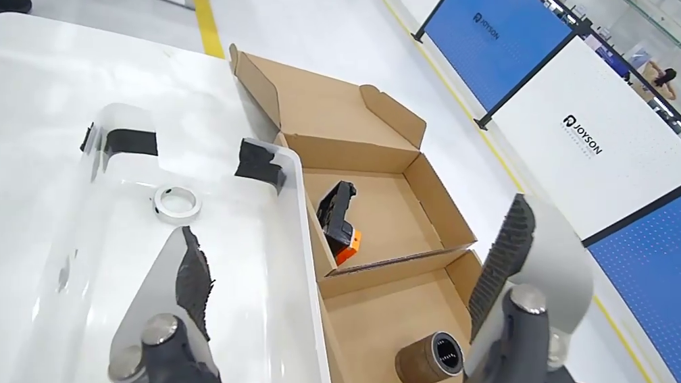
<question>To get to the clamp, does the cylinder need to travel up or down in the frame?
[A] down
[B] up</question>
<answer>[B] up</answer>
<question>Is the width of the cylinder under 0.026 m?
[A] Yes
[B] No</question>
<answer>[B] No</answer>
